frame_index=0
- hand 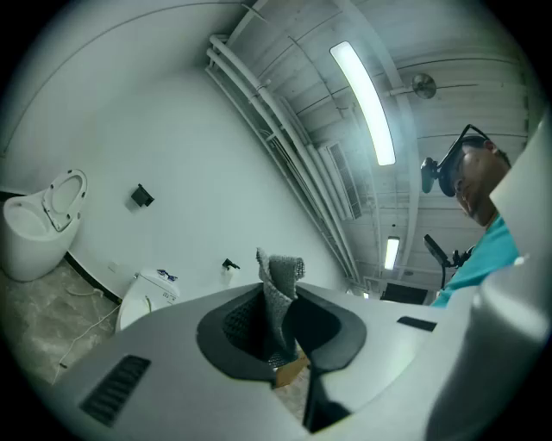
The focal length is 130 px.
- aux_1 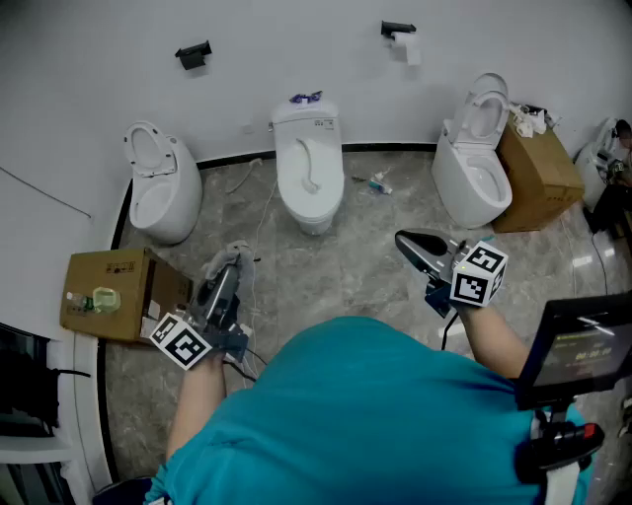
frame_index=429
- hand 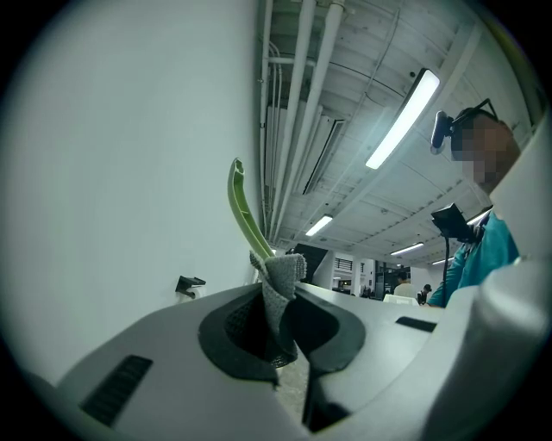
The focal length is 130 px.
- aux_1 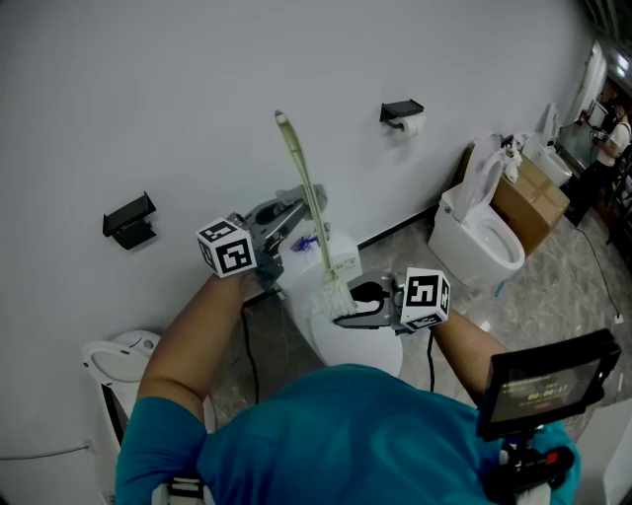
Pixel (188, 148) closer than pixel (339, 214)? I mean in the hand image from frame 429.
Yes.

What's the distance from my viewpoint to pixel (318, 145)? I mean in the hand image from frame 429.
Somewhere near 4.5 ft.

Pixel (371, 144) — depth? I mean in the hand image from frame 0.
That's 4.0 ft.

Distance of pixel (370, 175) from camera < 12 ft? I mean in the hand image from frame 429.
Yes.

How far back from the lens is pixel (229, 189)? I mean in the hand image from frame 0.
4.8 ft, roughly.

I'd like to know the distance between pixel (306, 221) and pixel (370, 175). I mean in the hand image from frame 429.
I'd say 6.5 ft.

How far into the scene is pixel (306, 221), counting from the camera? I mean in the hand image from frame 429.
Somewhere near 11.1 ft.

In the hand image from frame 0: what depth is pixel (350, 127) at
It's 4.0 ft away.

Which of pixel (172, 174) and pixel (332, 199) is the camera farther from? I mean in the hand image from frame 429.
Pixel (332, 199) is deeper.

